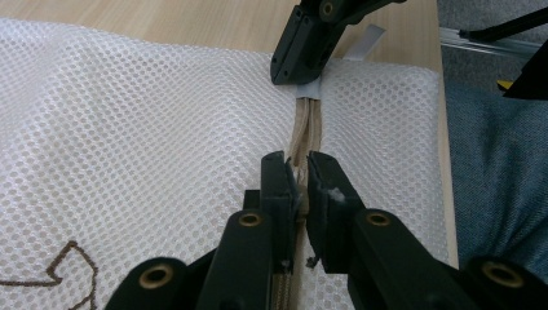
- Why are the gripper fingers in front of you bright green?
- They aren't green; they're black.
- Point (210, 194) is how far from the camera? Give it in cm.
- 13.6 centimeters
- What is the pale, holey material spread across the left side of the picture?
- It is a white mesh fabric, like that of a laundry bag.
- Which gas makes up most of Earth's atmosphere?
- Nitrogen
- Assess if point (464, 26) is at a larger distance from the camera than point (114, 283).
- Yes
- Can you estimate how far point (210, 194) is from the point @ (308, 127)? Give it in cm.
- 6.2 centimeters
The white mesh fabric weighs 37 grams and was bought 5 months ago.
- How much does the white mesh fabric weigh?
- 37 grams
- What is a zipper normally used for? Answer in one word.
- Fastening
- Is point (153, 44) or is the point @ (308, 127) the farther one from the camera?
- Point (153, 44)
